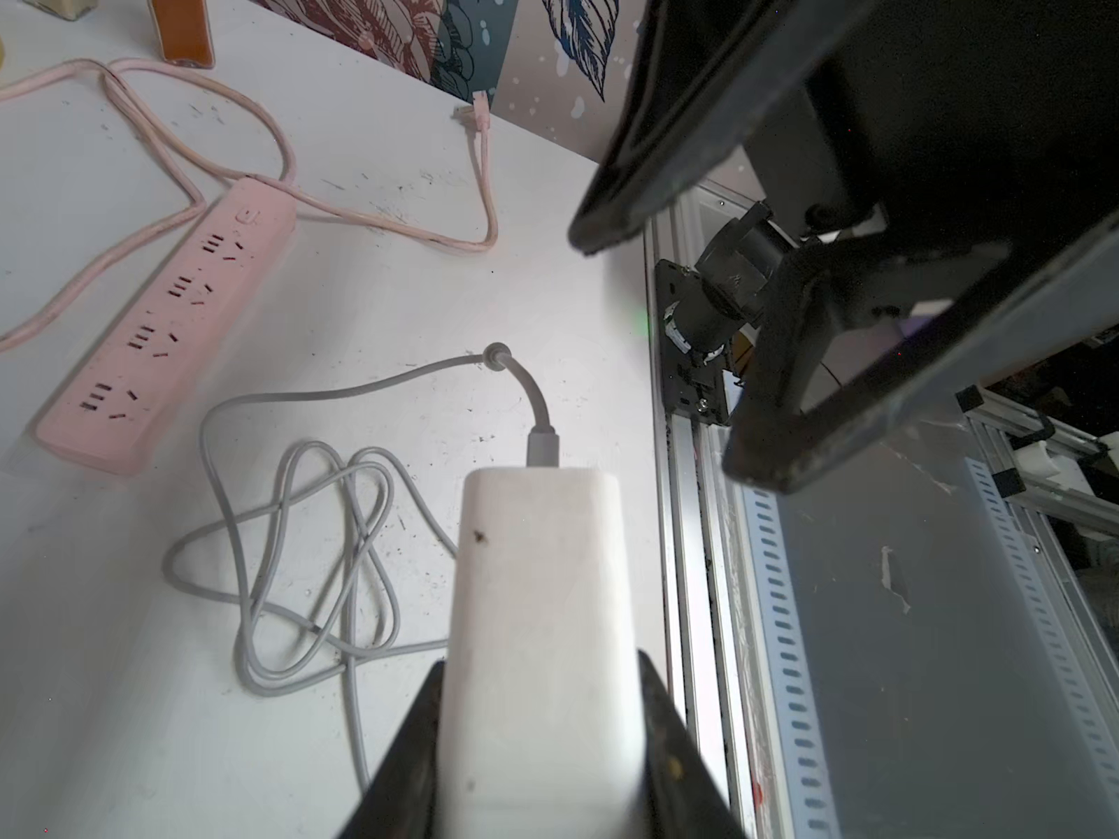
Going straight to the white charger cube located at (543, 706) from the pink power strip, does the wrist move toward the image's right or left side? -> right
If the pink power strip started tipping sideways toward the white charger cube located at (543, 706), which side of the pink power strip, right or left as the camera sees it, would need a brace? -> right
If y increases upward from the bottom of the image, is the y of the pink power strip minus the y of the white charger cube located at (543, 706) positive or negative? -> positive
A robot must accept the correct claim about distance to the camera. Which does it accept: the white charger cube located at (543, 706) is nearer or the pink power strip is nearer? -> the white charger cube is nearer
